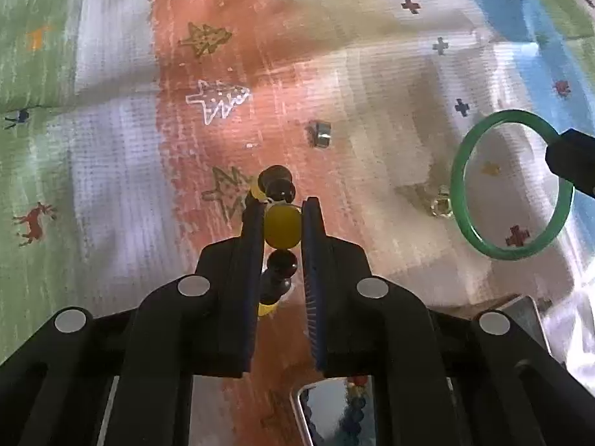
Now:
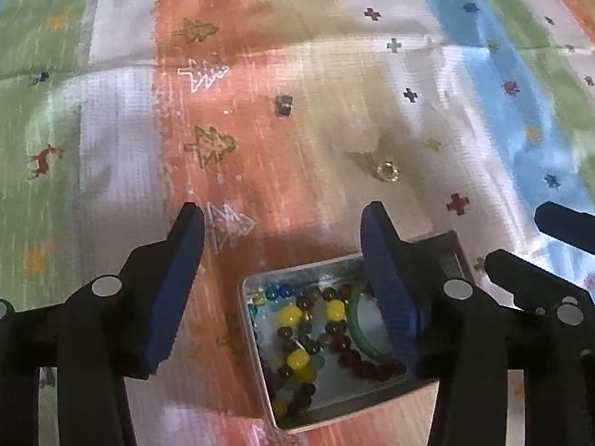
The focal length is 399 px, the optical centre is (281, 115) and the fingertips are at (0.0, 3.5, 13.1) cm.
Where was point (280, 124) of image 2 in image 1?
[317, 157]
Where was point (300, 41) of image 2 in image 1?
[333, 47]
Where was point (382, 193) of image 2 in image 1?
[439, 234]
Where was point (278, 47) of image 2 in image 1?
[308, 58]
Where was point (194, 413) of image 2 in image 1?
out of view
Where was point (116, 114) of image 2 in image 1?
[116, 163]
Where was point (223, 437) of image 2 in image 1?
out of view
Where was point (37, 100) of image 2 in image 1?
[17, 149]
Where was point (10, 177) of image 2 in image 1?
out of view
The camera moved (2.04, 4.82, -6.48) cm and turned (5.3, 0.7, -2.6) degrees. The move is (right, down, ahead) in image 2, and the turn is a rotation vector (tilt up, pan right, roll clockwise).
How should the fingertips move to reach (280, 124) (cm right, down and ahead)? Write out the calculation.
Same point in image 1: (317, 157)
Lens distortion: small
With the camera's turn undone = (317, 157) rotated by (-5.3, -0.7, 2.6) degrees = (310, 196)
Parallax in y = 196 - 124 = 72 px
Pixels from centre = 196 - 115 = 81 px
Depth = (focal length * move down - pixels from centre * move ahead) / parallax = (399 * 4.82 - 81 * (-6.48)) / 72 = (1923.18 - (-524.88)) / 72 = 2448.06 / 72 = 34.0 cm
Right of the camera = (x - centre x) * depth / focal length = (280 - 281) * 34.0 / 399 = -0.1 cm
Down from the camera = (y - centre y) * depth / focal length = (124 - 115) * 34.0 / 399 = 0.8 cm
Offset = (right, down, depth) - fingertips = (-0.1, 0.8, 34.0) - (0.0, 3.5, 13.1) = (-0.1, -2.7, 20.9) cm
Would closing now pinch that exact spot? no
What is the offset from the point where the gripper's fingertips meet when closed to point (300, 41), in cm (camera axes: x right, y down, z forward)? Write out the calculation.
Same point in image 1: (333, 47)
Lens distortion: small
With the camera's turn undone = (333, 47) rotated by (-5.3, -0.7, 2.6) degrees = (330, 87)
Parallax in y = 87 - 41 = 46 px
Pixels from centre = 87 - 115 = -28 px
Depth = (focal length * move down - pixels from centre * move ahead) / parallax = (399 * 4.82 - (-28) * (-6.48)) / 46 = (1923.18 - 181.44) / 46 = 1741.74 / 46 = 37.9 cm
Right of the camera: about 1.8 cm
Down from the camera: about -7.2 cm
Offset = (right, down, depth) - fingertips = (1.8, -7.2, 37.9) - (0.0, 3.5, 13.1) = (1.8, -10.7, 24.8) cm
Would closing now pinch that exact spot? no
